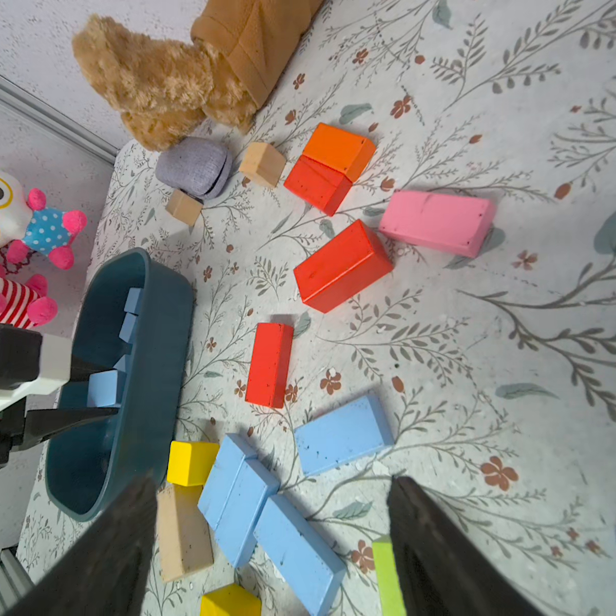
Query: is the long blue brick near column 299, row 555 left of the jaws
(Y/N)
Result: N
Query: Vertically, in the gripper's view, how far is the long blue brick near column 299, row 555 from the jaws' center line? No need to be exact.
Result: Approximately 5in down.
